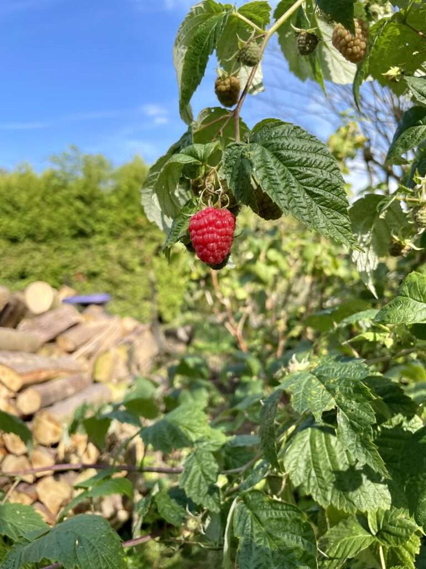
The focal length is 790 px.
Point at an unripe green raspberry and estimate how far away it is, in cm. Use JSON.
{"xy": [351, 41], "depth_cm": 37.5}
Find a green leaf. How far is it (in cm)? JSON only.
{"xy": [291, 176], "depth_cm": 31.7}
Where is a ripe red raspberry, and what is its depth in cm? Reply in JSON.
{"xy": [212, 234], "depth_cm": 32.1}
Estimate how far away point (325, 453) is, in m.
0.426
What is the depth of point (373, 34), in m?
0.391
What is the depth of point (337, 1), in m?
0.332
